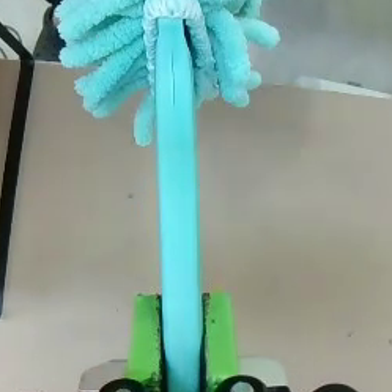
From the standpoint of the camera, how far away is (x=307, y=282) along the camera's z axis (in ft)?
1.35

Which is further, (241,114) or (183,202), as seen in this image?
(241,114)

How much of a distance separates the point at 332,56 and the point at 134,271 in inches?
41.50

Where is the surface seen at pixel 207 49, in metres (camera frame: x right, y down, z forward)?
(0.003, -0.036, 0.136)

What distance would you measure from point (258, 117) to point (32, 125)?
173 millimetres

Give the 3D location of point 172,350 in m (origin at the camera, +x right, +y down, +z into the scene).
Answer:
(-0.005, 0.035, 0.125)

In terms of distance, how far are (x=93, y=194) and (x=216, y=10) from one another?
0.971 feet

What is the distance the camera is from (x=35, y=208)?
417 mm

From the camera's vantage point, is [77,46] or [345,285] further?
[345,285]

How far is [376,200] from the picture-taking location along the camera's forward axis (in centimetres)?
41.5

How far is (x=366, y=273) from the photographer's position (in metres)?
0.41

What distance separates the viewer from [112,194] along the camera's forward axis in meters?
0.42

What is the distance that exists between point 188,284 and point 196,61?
5.4 cm

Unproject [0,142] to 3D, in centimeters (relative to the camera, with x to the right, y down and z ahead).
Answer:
(-15.1, -4.1, 42.0)

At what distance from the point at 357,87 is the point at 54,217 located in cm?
105.9

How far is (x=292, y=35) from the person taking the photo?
4.334 feet

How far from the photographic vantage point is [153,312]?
0.433 ft

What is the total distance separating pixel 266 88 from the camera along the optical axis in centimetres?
42.0

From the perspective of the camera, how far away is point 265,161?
41.7 centimetres

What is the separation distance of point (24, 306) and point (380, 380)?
27.8 cm
